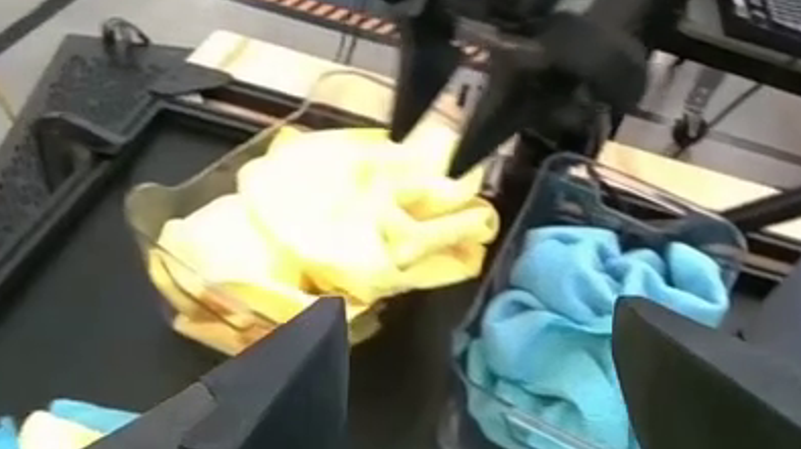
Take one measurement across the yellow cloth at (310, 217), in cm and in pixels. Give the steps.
Real size ≈ 14.7 cm
Edges: (271, 145), (372, 328)
Size in the image = sqrt((372 - 271)^2 + (328 - 145)^2) = 209 px
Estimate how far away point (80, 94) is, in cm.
107.3
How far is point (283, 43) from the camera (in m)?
2.40
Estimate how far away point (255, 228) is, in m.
0.45
